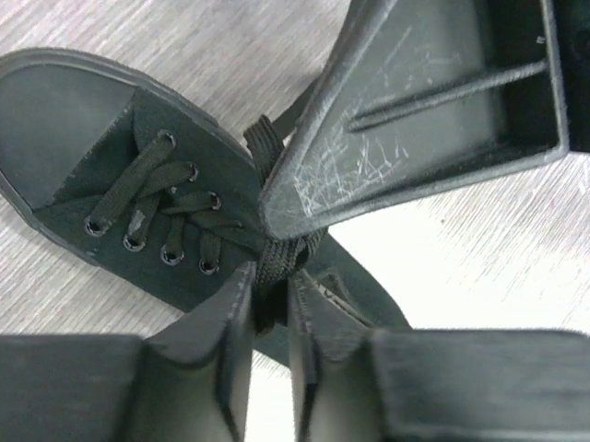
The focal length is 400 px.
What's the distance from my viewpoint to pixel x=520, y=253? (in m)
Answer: 0.308
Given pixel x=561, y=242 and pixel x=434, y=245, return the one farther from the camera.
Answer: pixel x=561, y=242
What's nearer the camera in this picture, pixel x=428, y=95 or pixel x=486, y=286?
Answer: pixel x=428, y=95
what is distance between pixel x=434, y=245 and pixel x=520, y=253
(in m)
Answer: 0.082
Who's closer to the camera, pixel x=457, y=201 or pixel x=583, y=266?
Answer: pixel x=457, y=201
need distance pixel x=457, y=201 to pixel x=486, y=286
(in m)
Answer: 0.069
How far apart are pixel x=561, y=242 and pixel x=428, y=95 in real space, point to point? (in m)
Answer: 0.284
